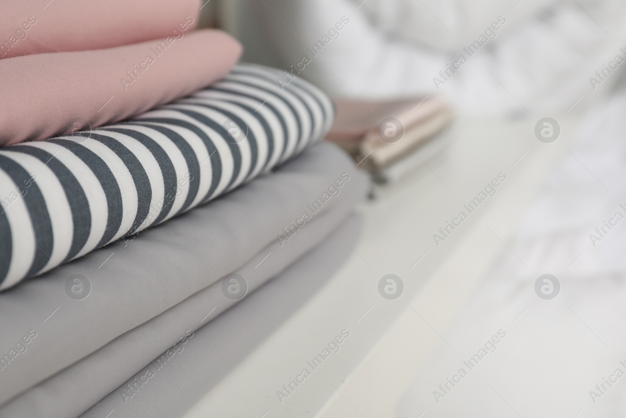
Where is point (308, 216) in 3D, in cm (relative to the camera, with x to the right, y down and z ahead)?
(0, 1, 34)

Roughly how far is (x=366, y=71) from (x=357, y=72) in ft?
0.07

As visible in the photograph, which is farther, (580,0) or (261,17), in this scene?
(580,0)

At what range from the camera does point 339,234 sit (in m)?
0.40

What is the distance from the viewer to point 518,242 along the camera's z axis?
611 millimetres

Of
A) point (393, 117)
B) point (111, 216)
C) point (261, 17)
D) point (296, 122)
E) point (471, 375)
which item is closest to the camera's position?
point (111, 216)

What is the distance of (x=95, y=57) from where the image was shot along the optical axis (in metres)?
0.26

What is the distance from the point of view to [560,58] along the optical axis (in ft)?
2.58

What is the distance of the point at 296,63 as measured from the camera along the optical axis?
2.09 ft

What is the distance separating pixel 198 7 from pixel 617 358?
49cm

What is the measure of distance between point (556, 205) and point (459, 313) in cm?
26

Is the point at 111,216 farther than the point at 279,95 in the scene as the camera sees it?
No

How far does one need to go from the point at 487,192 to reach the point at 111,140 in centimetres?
42

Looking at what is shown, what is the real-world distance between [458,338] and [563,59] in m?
0.58

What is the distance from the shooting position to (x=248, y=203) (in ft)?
0.98

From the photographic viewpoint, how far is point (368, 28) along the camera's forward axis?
68 cm

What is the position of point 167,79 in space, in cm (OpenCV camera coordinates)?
(-9, -8, 29)

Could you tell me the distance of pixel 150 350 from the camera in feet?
0.79

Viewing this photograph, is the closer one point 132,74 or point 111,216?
point 111,216

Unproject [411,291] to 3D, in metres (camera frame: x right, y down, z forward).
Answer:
(0.08, 0.06, 0.36)

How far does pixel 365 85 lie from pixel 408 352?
48cm

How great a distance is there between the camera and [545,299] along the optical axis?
1.64 feet

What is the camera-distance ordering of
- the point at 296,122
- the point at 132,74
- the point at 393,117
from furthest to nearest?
the point at 393,117 > the point at 296,122 > the point at 132,74
